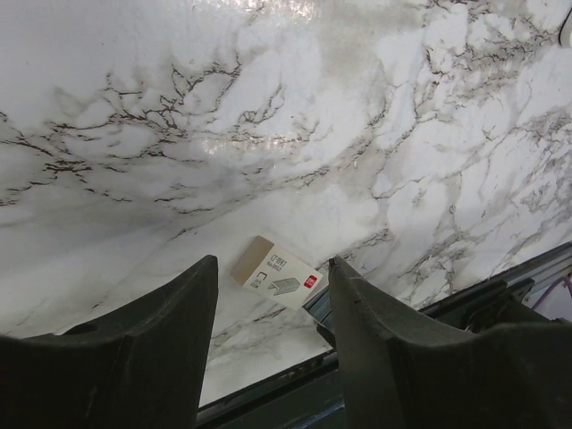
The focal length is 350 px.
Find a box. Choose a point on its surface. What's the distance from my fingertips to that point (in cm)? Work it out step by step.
Where the fingertips would meet: at (273, 263), depth ≈ 14.9 cm
Box: at (266, 270), depth ≈ 20.0 cm
Forward = object depth - fingertip depth = 20.0 - 14.9 = 5.1 cm
Right of the fingertips ≈ -0.6 cm
Down from the fingertips ≈ 1.1 cm
Straight-line distance = sqrt(forward^2 + right^2 + down^2) = sqrt(5.1^2 + (-0.6)^2 + 1.1^2) = 5.3 cm
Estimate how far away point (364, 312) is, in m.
0.09
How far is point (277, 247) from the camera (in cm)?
19.8
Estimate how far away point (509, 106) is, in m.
0.30
